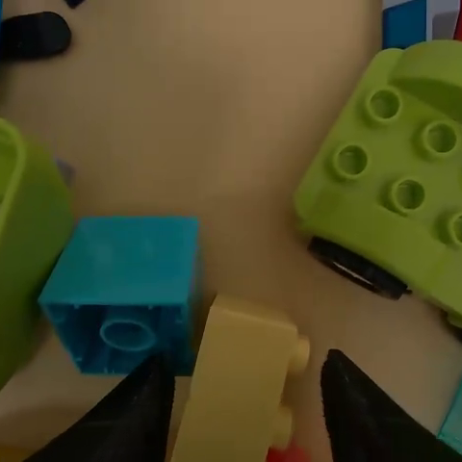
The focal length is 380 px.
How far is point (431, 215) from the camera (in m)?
0.09
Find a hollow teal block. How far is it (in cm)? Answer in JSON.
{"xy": [128, 255], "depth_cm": 9.1}
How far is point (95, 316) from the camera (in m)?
0.10
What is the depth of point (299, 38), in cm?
11.8
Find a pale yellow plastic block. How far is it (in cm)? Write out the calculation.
Location: (237, 381)
Endpoints: (192, 377), (281, 400)
Size in the image = √((281 − 192)² + (400 − 377)²) = 92 px
Physical size ≈ 2.0 cm
Distance from the camera = focal length × physical size ÷ size in the image = 380 × 2.0 ÷ 92 = 8.3 cm
